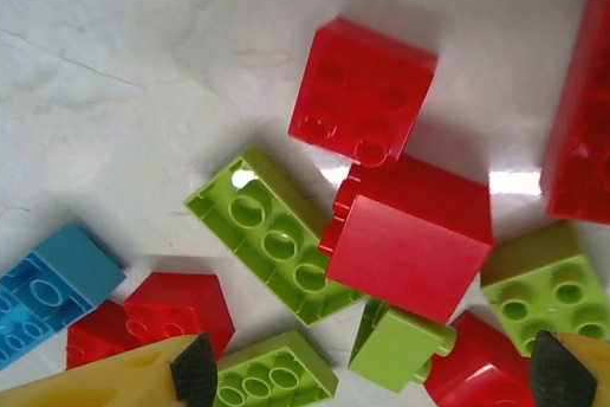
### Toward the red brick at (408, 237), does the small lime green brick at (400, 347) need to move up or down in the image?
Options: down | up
up

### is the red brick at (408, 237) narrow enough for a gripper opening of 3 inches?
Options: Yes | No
Yes

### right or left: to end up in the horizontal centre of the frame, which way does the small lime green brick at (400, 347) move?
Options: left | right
left

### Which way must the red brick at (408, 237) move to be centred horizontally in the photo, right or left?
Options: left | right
left

